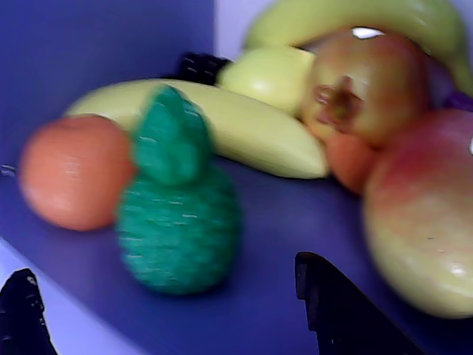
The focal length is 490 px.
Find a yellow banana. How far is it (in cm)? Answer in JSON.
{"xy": [255, 134], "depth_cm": 24.6}
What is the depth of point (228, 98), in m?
0.263
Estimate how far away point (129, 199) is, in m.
0.157
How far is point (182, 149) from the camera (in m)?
0.144
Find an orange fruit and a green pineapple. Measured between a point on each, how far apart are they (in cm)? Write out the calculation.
Orange fruit: pixel (76, 169), depth ≈ 19.5 cm
Green pineapple: pixel (179, 221), depth ≈ 14.9 cm
Difference in the image plane ≈ 5.3 cm
Depth difference = 19.5 − 14.9 = 4.6 cm
Straight-line distance = √(difference in the image plane² + depth difference²) = √(5.3² + 4.6²) = 7.0 cm
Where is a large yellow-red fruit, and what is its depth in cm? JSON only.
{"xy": [419, 188], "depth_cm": 14.7}
